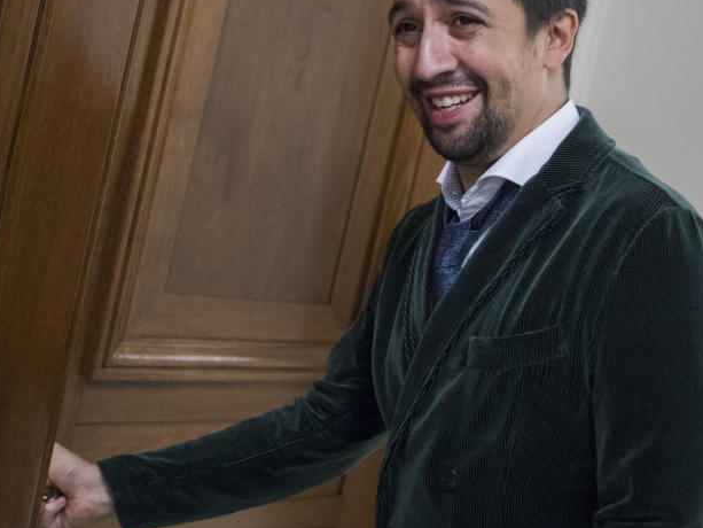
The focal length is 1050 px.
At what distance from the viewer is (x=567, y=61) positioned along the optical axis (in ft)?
4.18

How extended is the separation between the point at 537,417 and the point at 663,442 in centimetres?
14

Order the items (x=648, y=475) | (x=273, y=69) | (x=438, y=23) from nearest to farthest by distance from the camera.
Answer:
(x=648, y=475), (x=438, y=23), (x=273, y=69)

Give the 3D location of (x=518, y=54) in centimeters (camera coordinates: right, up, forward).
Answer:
(19, 24, 120)

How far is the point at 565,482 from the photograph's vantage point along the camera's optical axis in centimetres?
105

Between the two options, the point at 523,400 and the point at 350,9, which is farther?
the point at 350,9

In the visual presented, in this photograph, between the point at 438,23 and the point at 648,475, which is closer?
the point at 648,475

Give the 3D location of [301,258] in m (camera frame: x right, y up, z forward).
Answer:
(-0.07, 0.01, 1.56)

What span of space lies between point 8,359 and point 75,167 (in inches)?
8.8

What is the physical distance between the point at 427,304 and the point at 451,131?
205mm

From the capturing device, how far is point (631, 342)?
1004mm

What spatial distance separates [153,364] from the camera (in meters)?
1.40

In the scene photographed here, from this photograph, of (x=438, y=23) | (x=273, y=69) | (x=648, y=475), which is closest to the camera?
(x=648, y=475)

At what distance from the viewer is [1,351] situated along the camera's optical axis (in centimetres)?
116

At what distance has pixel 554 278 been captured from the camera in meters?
1.08

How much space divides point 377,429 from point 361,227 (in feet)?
1.13

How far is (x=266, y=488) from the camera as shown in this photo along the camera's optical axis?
138cm

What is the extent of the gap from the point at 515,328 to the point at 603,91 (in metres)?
0.85

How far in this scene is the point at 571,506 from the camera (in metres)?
1.06

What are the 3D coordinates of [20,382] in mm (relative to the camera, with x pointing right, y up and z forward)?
(-368, -131, 1188)

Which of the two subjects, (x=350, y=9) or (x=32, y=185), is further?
(x=350, y=9)

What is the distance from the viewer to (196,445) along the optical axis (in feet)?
4.47

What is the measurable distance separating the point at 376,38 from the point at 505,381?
0.68 m
